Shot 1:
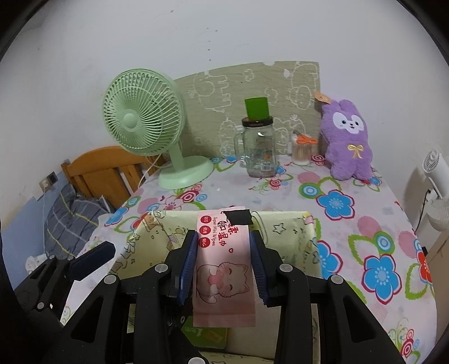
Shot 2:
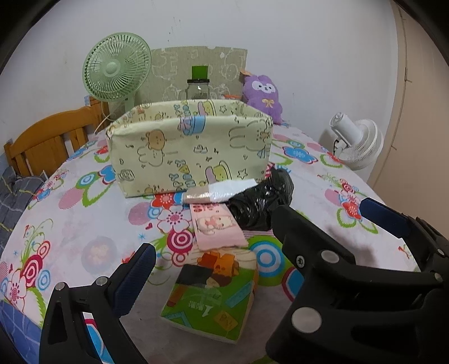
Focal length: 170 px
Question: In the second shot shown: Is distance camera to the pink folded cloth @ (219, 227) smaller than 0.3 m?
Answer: yes

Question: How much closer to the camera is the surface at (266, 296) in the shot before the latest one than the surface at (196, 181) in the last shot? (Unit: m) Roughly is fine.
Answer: 0.15 m

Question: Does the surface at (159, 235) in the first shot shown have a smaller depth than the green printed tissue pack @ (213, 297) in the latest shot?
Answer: no

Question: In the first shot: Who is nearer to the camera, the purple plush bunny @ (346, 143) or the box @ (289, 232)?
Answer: the box

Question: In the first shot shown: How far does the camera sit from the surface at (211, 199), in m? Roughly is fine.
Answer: 0.38 m

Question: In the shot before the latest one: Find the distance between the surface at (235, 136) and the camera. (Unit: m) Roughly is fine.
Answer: 0.52 m

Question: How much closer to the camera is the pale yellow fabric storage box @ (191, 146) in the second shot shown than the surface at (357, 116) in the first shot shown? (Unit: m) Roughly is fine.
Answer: 0.13 m

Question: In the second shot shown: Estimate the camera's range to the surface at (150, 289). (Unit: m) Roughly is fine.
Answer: 0.12 m

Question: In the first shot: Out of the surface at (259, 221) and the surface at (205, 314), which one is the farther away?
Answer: the surface at (259, 221)

